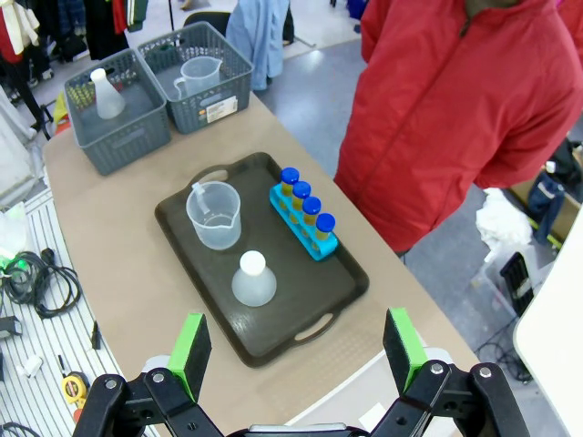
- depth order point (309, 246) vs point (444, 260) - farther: Point (444, 260).
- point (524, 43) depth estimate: 0.34 m.
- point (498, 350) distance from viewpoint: 1.45 m.
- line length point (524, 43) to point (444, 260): 1.51 m.
